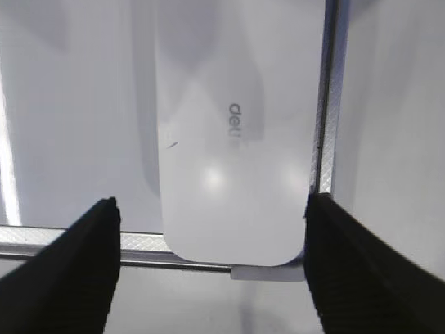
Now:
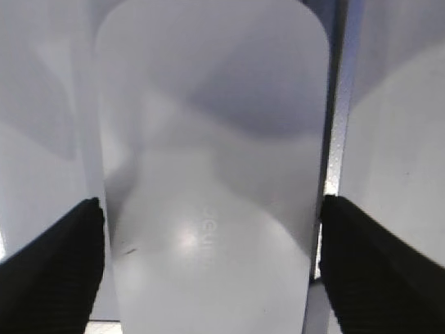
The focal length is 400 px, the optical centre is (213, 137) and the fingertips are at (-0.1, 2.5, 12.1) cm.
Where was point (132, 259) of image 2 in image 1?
[173, 152]
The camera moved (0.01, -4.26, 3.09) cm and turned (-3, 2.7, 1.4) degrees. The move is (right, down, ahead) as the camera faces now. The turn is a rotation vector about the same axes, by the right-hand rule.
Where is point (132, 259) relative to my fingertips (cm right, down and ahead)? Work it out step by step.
Same point in image 1: (173, 152)
Lens distortion: small
Without the rotation = (173, 152) rotated by (3, -2.7, -1.4) degrees = (154, 132)
Parallax in y = 132 - 259 = -127 px
Pixels from centre = 132 - 137 = -5 px
Depth = (focal length * move down - pixels from centre * move ahead) / parallax = (400 * (-4.26) - (-5) * 3.09) / (-127) = (-1704 - (-15.45)) / (-127) = -1688.55 / (-127) = 13.3 cm
Right of the camera = (x - centre x) * depth / focal length = (132 - 213) * 13.3 / 400 = -2.7 cm
Down from the camera = (y - centre y) * depth / focal length = (259 - 137) * 13.3 / 400 = 4.1 cm
From the fingertips = (right, down, depth) - fingertips = (-2.7, 4.1, 13.3) - (-0.1, 2.5, 12.1) = (-2.6, 1.6, 1.2) cm
If I closed now, would that point be between the fingertips? no
